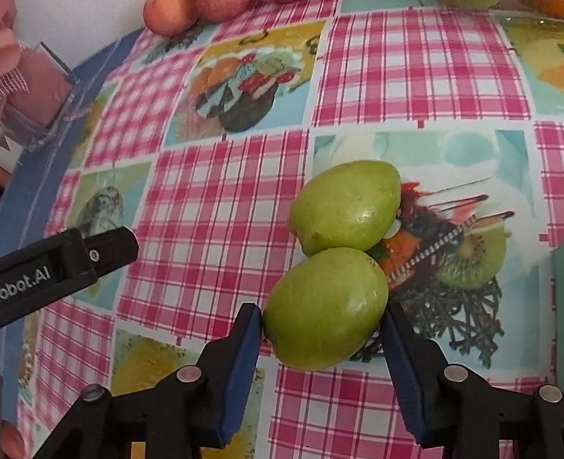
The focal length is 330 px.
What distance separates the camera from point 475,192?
0.437 feet

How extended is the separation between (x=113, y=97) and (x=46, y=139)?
17.8 cm

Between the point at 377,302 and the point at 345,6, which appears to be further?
the point at 345,6

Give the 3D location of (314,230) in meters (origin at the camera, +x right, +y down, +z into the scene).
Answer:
(0.012, 0.000, 0.122)

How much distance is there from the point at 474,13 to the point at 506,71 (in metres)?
0.070

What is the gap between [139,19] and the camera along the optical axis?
1.273 feet

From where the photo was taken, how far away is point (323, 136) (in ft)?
0.578

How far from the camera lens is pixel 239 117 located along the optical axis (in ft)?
0.690

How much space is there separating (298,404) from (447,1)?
0.269 metres

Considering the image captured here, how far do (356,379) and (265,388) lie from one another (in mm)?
43

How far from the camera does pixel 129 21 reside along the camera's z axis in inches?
15.42

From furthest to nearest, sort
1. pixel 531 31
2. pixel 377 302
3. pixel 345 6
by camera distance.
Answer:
pixel 345 6, pixel 531 31, pixel 377 302

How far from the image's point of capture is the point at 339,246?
12.1 cm

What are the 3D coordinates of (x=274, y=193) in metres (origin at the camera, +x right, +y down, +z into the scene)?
(-0.004, -0.020, 0.179)

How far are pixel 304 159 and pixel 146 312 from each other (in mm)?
132

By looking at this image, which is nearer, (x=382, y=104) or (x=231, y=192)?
(x=382, y=104)

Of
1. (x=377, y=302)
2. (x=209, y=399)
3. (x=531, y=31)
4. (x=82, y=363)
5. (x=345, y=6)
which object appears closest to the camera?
(x=209, y=399)

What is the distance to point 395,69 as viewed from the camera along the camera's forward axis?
17.2 cm

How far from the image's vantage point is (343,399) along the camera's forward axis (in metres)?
0.128

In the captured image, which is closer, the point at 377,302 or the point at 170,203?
the point at 377,302

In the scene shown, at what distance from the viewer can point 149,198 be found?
0.223m

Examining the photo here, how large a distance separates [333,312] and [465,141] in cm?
10.9

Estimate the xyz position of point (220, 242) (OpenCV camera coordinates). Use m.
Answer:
(-0.034, 0.008, 0.183)
